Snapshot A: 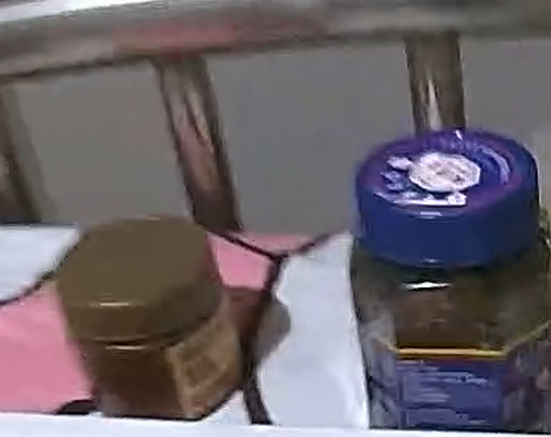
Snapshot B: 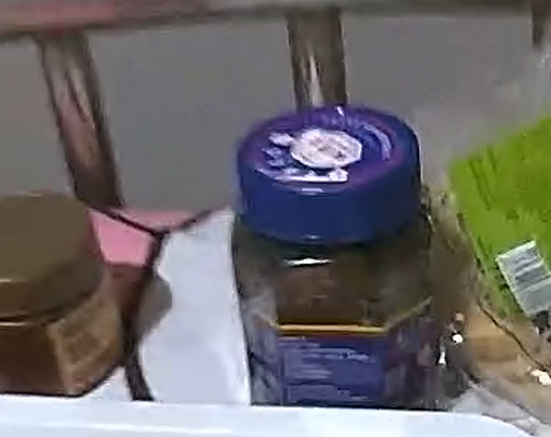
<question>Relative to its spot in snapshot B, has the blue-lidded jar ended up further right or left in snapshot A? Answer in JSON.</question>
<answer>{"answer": "right"}</answer>
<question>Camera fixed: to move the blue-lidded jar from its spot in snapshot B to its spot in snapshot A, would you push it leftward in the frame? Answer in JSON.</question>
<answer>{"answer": "no"}</answer>
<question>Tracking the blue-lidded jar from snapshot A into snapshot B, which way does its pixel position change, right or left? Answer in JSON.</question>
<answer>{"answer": "left"}</answer>
